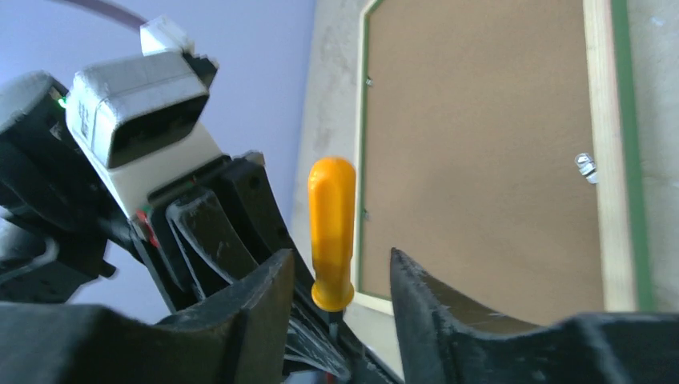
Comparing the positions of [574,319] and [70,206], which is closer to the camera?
[574,319]

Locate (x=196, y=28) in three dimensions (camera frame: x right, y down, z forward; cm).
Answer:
(-31.5, -35.5, 72.6)

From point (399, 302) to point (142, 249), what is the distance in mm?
126

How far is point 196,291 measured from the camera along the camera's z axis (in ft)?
0.59

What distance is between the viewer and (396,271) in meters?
0.13

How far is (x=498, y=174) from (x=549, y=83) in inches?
2.94

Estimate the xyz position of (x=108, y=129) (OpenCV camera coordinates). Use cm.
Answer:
(-8.7, -2.5, 12.6)

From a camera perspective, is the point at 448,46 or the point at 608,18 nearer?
the point at 608,18

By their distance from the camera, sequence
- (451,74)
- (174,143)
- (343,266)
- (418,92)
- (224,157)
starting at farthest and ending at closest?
(418,92)
(451,74)
(224,157)
(174,143)
(343,266)

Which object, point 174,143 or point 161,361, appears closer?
point 161,361

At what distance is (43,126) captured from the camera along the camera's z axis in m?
0.17

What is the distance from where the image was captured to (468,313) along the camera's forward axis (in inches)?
3.08

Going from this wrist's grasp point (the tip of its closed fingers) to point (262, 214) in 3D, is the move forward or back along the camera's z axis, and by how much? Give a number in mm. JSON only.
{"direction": "forward", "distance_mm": 37}

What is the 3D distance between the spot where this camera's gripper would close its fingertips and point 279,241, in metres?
0.06

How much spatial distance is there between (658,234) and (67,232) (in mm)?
352

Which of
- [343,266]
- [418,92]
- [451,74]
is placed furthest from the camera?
[418,92]

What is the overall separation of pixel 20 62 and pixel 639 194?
892 mm

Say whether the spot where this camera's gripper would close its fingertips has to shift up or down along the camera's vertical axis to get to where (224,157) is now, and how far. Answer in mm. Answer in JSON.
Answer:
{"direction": "up", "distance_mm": 48}

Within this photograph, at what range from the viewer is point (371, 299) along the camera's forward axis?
0.43 meters

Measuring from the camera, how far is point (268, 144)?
80.3cm

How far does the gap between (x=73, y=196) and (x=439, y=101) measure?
0.31 m

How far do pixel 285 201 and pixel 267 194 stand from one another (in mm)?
644

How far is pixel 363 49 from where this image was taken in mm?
524

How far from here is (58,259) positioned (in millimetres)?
215

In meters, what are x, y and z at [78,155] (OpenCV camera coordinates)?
(-0.144, -0.022, 0.185)

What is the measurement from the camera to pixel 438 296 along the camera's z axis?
0.09 meters

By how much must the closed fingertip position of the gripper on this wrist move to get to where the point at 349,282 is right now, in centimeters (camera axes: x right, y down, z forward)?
(0.3, 1.1, 0.1)
